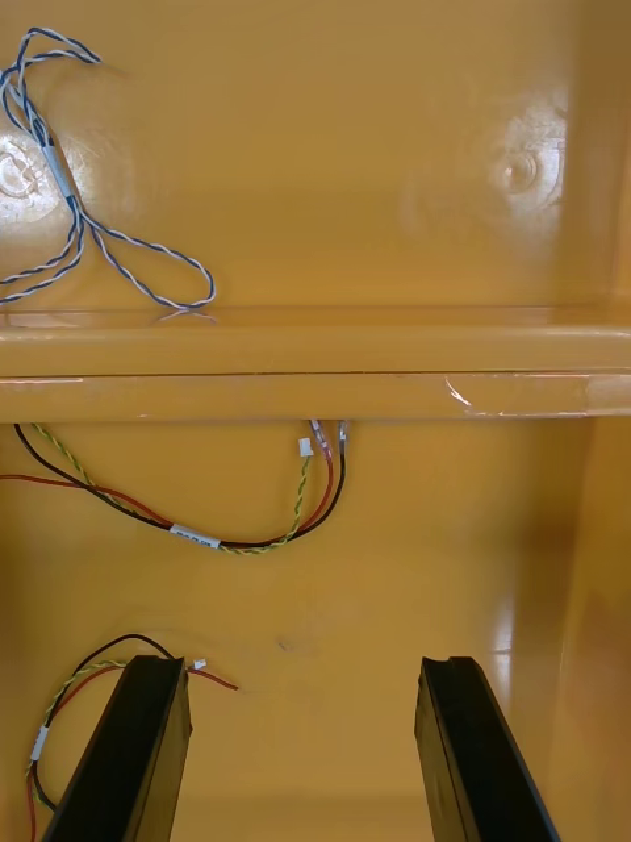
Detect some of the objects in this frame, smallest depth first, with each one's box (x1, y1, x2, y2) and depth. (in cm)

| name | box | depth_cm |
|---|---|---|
| yellow plastic bin | [0, 0, 631, 842] | 21.8 |
| red and black wire harness | [0, 422, 347, 549] | 24.6 |

